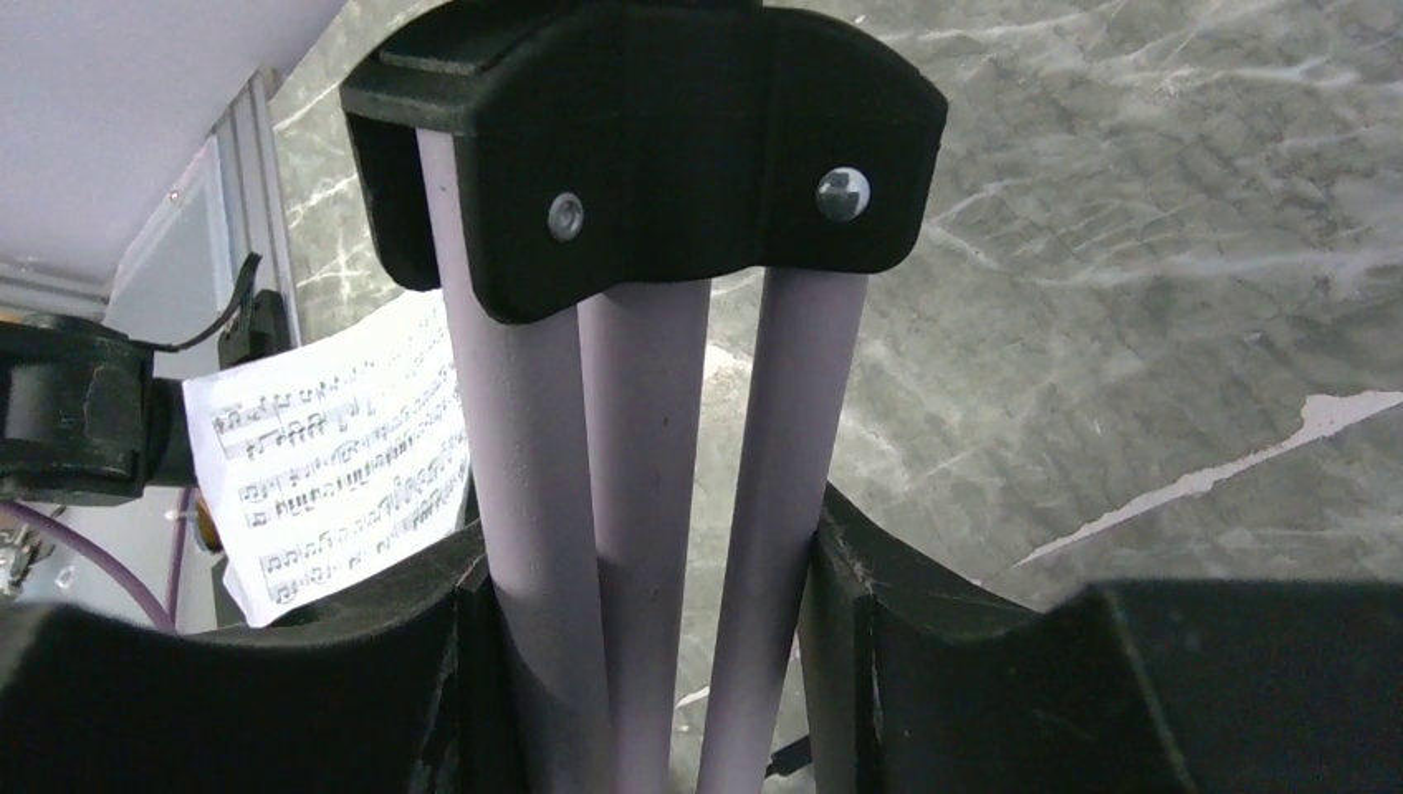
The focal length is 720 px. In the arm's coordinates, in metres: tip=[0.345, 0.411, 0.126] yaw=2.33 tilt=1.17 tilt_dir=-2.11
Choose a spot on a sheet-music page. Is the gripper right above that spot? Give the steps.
Sheet-music page: pixel (328, 437)
Spot straight below the gripper: (875, 511)
Offset right in the image ~ -0.319 m
Offset up in the image ~ 0.050 m
Image right, in the arm's axes = (cos(yaw), sin(yaw)) = (cos(2.33), sin(2.33)) = (-0.688, 0.725)
Image up, in the arm's axes = (-sin(yaw), cos(yaw)) = (-0.725, -0.688)
Move = offset right * image right + offset up * image up = -0.319 * (-0.688, 0.725) + 0.050 * (-0.725, -0.688) = (0.183, -0.266) m
New position = tip + move = (0.345, 0.411) + (0.183, -0.266) = (0.528, 0.145) m
Distance to move = sqrt(0.183**2 + (-0.266)**2) = 0.323 m
Lined up (within 0.02 m)? 0.323 >= 0.02, so no
